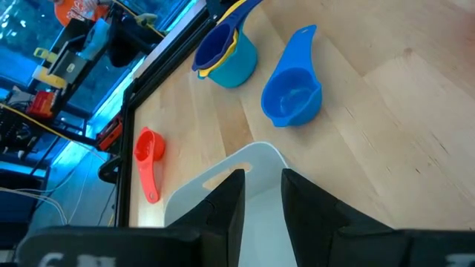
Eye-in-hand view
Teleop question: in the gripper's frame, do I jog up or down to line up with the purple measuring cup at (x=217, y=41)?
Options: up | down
up

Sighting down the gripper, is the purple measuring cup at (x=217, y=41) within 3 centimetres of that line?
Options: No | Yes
No

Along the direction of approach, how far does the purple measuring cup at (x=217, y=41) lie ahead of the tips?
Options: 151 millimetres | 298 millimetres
298 millimetres

